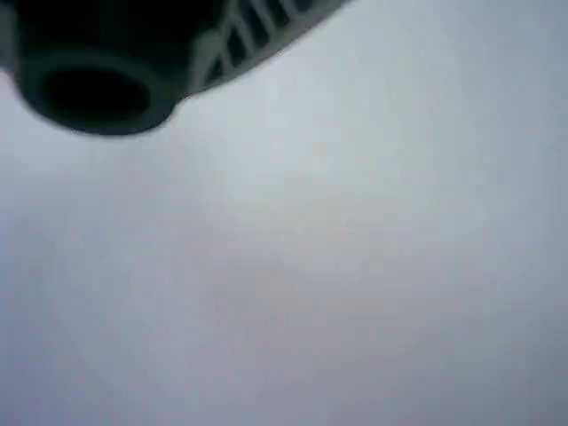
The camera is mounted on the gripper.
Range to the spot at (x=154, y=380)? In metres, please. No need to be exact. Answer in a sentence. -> Looking through the camera, the spot at (x=154, y=380) is about 0.19 m away.
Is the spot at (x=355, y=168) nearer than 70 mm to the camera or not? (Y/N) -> N
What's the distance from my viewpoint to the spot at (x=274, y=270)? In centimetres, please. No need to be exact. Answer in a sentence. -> The distance from the camera to the spot at (x=274, y=270) is 18 cm.
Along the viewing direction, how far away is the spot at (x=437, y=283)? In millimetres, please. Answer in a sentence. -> From the lens, the spot at (x=437, y=283) is about 176 mm away.
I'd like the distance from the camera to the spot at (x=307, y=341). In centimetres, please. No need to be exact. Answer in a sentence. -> Seen from the camera, the spot at (x=307, y=341) lies at a depth of 19 cm.
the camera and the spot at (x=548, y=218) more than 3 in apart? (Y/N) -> Y
